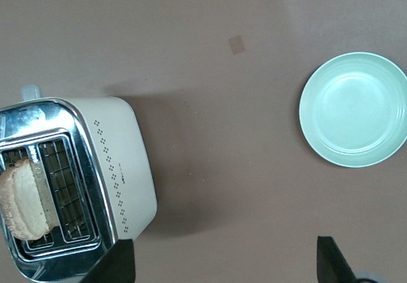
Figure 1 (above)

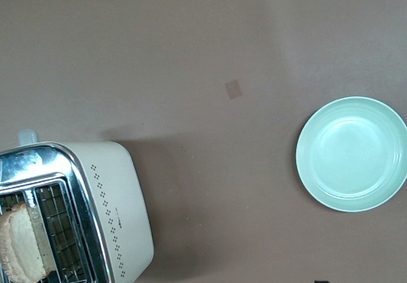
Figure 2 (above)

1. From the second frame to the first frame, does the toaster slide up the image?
yes
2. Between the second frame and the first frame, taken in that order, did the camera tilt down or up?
down
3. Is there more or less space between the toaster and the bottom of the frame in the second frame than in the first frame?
less
